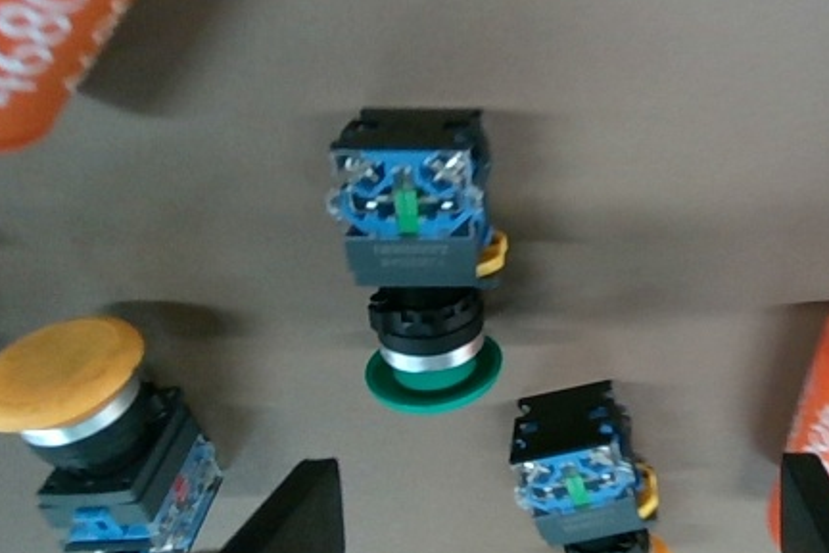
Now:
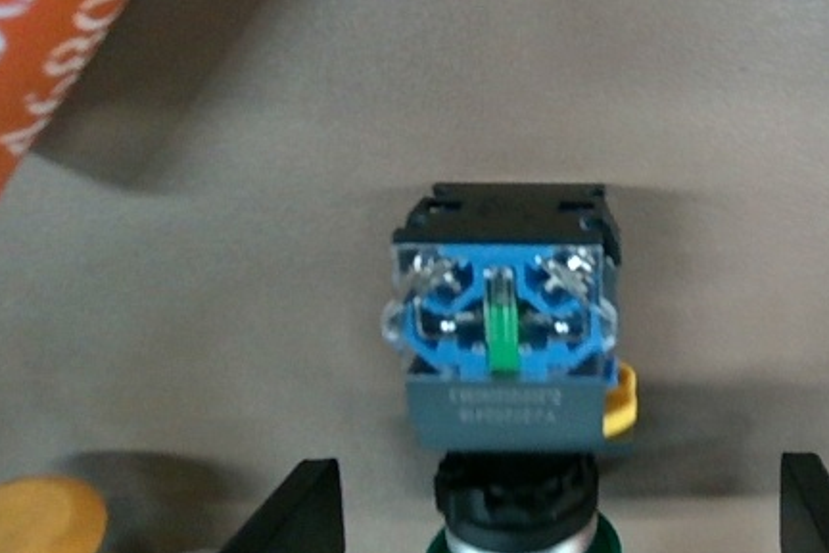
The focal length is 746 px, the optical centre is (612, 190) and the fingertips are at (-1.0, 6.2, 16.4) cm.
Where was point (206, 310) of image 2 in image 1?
[203, 198]
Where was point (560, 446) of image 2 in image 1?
[449, 282]
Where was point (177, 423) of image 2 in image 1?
[186, 279]
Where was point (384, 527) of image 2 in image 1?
[342, 354]
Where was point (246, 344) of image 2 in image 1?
[233, 222]
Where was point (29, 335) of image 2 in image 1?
[74, 218]
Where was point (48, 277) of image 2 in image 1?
[88, 177]
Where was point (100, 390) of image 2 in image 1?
[128, 257]
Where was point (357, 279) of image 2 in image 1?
[309, 174]
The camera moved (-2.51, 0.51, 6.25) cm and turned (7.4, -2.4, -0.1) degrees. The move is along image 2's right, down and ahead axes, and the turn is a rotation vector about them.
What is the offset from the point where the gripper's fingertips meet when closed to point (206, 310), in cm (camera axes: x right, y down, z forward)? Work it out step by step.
Match in image 1: (203, 198)
Lens distortion: small
With the camera's turn undone = (203, 198) rotated by (-7.4, 2.4, 0.1) degrees = (239, 293)
Disparity in x = 239 - 206 = 33 px
Pixels from centre = 239 - 612 = -373 px
Depth = (focal length * move right - pixels from centre * move ahead) / disparity = (746 * (-2.51) - (-373) * 6.25) / 33 = (-1872.46 - (-2331.25)) / 33 = 458.79 / 33 = 13.9 cm
Right of the camera = (x - centre x) * depth / focal length = (206 - 612) * 13.9 / 746 = -7.6 cm
Down from the camera = (y - centre y) * depth / focal length = (310 - 190) * 13.9 / 746 = 2.2 cm
From the fingertips = (right, down, depth) - fingertips = (-7.6, 2.2, 13.9) - (-1.0, 6.2, 16.4) = (-6.6, -4.0, -2.5) cm
Would closing now pinch that exact spot? no
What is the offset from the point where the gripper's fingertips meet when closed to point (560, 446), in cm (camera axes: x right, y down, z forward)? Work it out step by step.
Match in image 1: (449, 282)
Lens distortion: small
With the camera's turn undone = (449, 282) rotated by (-7.4, 2.4, 0.1) degrees = (478, 381)
Disparity in x = 478 - 560 = -82 px
Pixels from centre = 478 - 612 = -134 px
Depth = (focal length * move right - pixels from centre * move ahead) / disparity = (746 * (-2.51) - (-134) * 6.25) / (-82) = (-1872.46 - (-837.5)) / (-82) = -1034.96 / (-82) = 12.6 cm
Right of the camera = (x - centre x) * depth / focal length = (560 - 612) * 12.6 / 746 = -0.9 cm
Down from the camera = (y - centre y) * depth / focal length = (446 - 190) * 12.6 / 746 = 4.3 cm
From the fingertips = (right, down, depth) - fingertips = (-0.9, 4.3, 12.6) - (-1.0, 6.2, 16.4) = (0.1, -1.9, -3.8) cm
Would closing now pinch that exact spot? no
